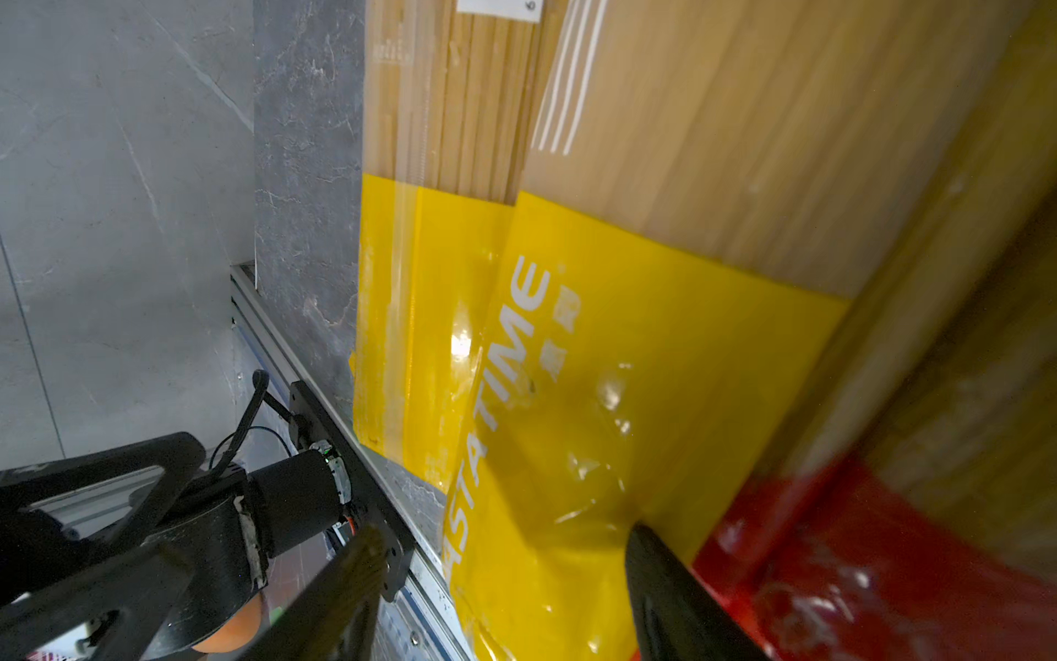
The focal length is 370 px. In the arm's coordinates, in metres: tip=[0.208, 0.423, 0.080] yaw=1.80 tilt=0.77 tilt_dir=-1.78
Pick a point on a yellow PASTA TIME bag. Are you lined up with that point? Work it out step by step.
Yellow PASTA TIME bag: at (572, 371)
Where the gripper would land, going straight down: (530, 526)
Error right in the image ≈ 0.010 m
Error up in the image ≈ 0.041 m
Image right, in the arm's axes = (cos(yaw), sin(yaw)) = (cos(1.80), sin(1.80)) = (-0.227, 0.974)
Image up, in the arm's axes = (-sin(yaw), cos(yaw)) = (-0.974, -0.227)
Move = error right × image right + error up × image up = 0.010 × (-0.227, 0.974) + 0.041 × (-0.974, -0.227) = (-0.042, 0.000) m
New position = tip + move = (0.208, 0.423) + (-0.042, 0.000) = (0.166, 0.423) m
Distance to move = √((-0.042)² + 0.000²) = 0.042 m
Lined up (within 0.02 m)? 0.042 ≥ 0.02, so no
